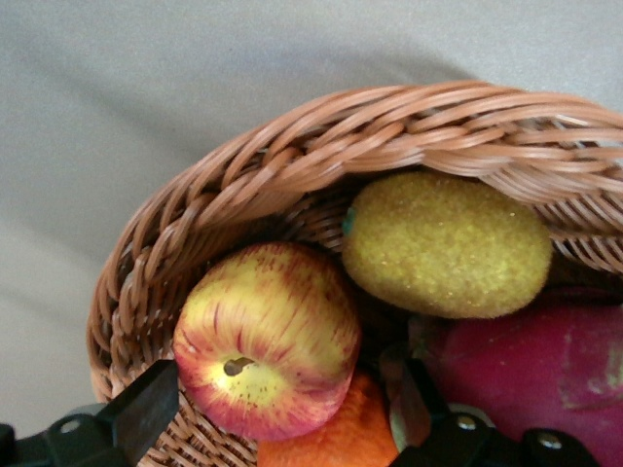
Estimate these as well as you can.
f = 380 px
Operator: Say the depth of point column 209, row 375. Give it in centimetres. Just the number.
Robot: 13.0
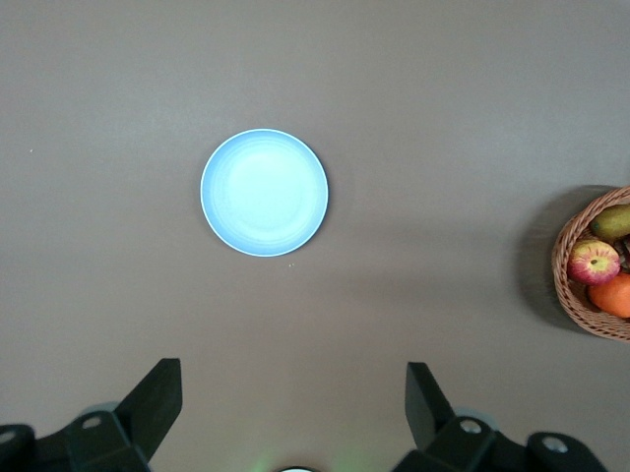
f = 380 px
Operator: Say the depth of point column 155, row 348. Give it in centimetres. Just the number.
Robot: 66.4
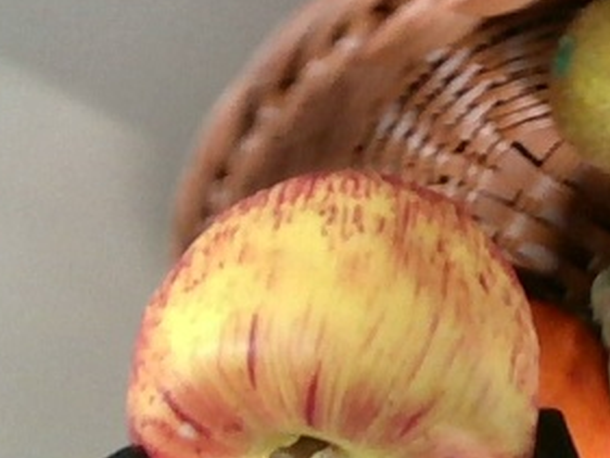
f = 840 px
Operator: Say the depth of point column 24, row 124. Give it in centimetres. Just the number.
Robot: 28.4
